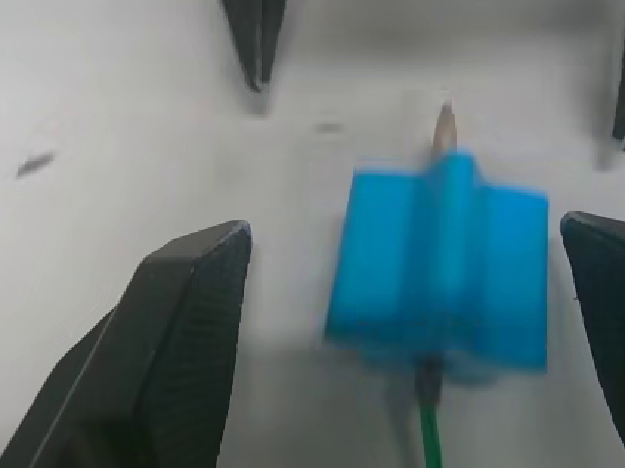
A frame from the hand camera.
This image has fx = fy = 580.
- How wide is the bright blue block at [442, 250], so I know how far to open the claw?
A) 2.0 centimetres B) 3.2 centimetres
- B
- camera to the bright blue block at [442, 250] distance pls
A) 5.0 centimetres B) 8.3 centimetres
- B
